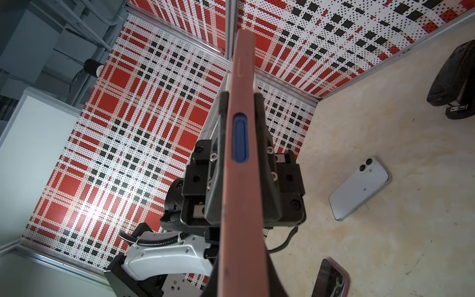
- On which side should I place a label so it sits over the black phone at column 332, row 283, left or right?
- right
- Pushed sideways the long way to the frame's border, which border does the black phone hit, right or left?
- left
